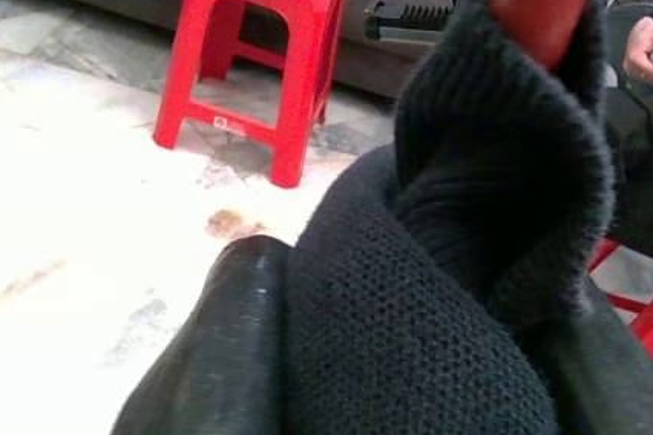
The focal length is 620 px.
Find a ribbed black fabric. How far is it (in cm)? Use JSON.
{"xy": [420, 429], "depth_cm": 5.5}
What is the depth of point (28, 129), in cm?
127.7
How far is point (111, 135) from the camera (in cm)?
133.4
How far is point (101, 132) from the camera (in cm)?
133.4
